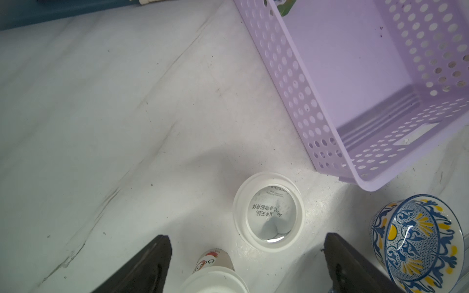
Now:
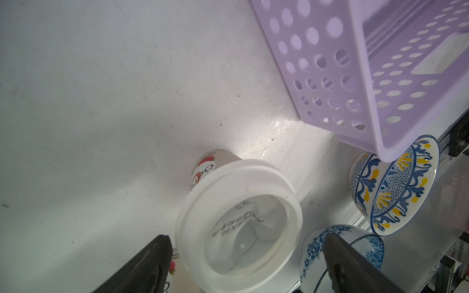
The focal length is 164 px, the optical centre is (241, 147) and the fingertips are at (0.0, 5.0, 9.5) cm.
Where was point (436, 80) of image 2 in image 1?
[406, 148]
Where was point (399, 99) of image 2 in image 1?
[381, 158]
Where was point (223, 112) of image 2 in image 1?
[263, 157]
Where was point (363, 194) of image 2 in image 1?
[378, 242]
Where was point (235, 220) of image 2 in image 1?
[265, 207]
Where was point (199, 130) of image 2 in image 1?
[248, 165]
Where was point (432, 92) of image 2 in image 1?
[401, 154]
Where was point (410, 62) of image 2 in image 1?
[395, 139]
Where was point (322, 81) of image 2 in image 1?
[321, 141]
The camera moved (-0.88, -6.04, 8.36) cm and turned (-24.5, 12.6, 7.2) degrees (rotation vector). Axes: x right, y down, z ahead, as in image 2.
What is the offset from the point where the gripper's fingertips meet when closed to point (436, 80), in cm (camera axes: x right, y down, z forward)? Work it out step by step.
In image 1: (406, 148)
Lens distortion: small
Corrected for the turn = (406, 148) rotated by (24.5, -12.6, -7.2) degrees = (354, 62)
Disparity in x = 354 − 436 = -82 px
Pixels from centre = 354 − 241 = 113 px
Depth = (focal length × move right − pixels from centre × move ahead) / disparity = (164 × (-0.88) − 113 × 8.36) / (-82) = (-144.32 − 944.68) / (-82) = -1089 / (-82) = 13.3 cm
Right of the camera ≈ 15.8 cm
Down from the camera ≈ -5.1 cm
Offset = (right, down, depth) − fingertips = (15.8, -5.1, 13.3) − (0.0, 5.0, 9.5) = (15.8, -10.1, 3.8) cm
Between the fingers? no
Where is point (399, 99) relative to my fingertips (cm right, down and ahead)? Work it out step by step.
In image 1: (381, 158)
Lens distortion: small
Corrected for the turn = (381, 158) rotated by (24.5, -12.6, -7.2) degrees = (332, 74)
Disparity in x = 332 − 399 = -67 px
Pixels from centre = 332 − 241 = 91 px
Depth = (focal length × move right − pixels from centre × move ahead) / disparity = (164 × (-0.88) − 91 × 8.36) / (-67) = (-144.32 − 760.76) / (-67) = -905.08 / (-67) = 13.5 cm
Right of the camera ≈ 13.0 cm
Down from the camera ≈ -3.7 cm
Offset = (right, down, depth) − fingertips = (13.0, -3.7, 13.5) − (0.0, 5.0, 9.5) = (13.0, -8.7, 4.0) cm
Between the fingers? no
